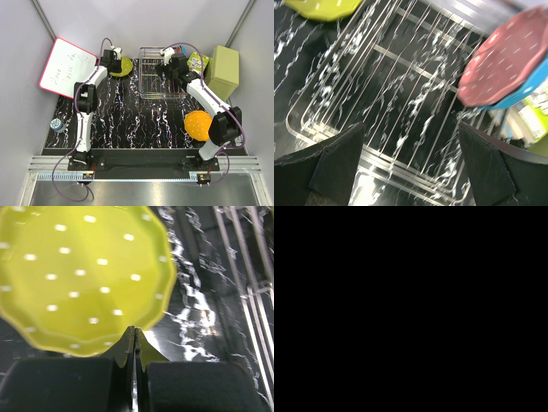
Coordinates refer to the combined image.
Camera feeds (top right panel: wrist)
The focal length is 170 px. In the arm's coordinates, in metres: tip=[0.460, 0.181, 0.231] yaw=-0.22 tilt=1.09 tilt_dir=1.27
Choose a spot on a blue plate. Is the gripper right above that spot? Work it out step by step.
Blue plate: at (531, 90)
Spot straight below the gripper: (396, 135)
Offset right in the picture ≈ 0.178 m
Offset up in the picture ≈ 0.054 m
Picture right, in the arm's axes = (cos(yaw), sin(yaw)) = (cos(-0.22), sin(-0.22)) = (0.976, -0.218)
Picture up, in the arm's axes = (-sin(yaw), cos(yaw)) = (0.218, 0.976)
Move = offset right × picture right + offset up × picture up = 0.178 × (0.976, -0.218) + 0.054 × (0.218, 0.976) = (0.185, 0.014) m
New position = tip + move = (0.460, 0.181) + (0.185, 0.014) = (0.645, 0.195) m
Distance to move = √(0.185² + 0.014²) = 0.186 m
Lined up (within 0.02 m)? 0.186 ≥ 0.02, so no
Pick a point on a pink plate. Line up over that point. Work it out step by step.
Pink plate: at (507, 58)
Spot straight below the gripper: (396, 135)
Offset right in the picture ≈ 0.186 m
Offset up in the picture ≈ 0.127 m
Picture right, in the arm's axes = (cos(yaw), sin(yaw)) = (cos(-0.22), sin(-0.22)) = (0.976, -0.218)
Picture up, in the arm's axes = (-sin(yaw), cos(yaw)) = (0.218, 0.976)
Move = offset right × picture right + offset up × picture up = 0.186 × (0.976, -0.218) + 0.127 × (0.218, 0.976) = (0.209, 0.083) m
New position = tip + move = (0.460, 0.181) + (0.209, 0.083) = (0.669, 0.264) m
Distance to move = √(0.209² + 0.083²) = 0.225 m
Lined up to begin with (within 0.02 m)? 0.225 ≥ 0.02, so no
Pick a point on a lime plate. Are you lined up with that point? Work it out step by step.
Lime plate: at (321, 8)
Spot straight below the gripper: (396, 135)
Offset right in the picture ≈ -0.173 m
Offset up in the picture ≈ 0.277 m
Picture right, in the arm's axes = (cos(yaw), sin(yaw)) = (cos(-0.22), sin(-0.22)) = (0.976, -0.218)
Picture up, in the arm's axes = (-sin(yaw), cos(yaw)) = (0.218, 0.976)
Move = offset right × picture right + offset up × picture up = -0.173 × (0.976, -0.218) + 0.277 × (0.218, 0.976) = (-0.108, 0.308) m
New position = tip + move = (0.460, 0.181) + (-0.108, 0.308) = (0.352, 0.489) m
Distance to move = √((-0.108)² + 0.308²) = 0.326 m
Lined up (within 0.02 m)? 0.326 ≥ 0.02, so no
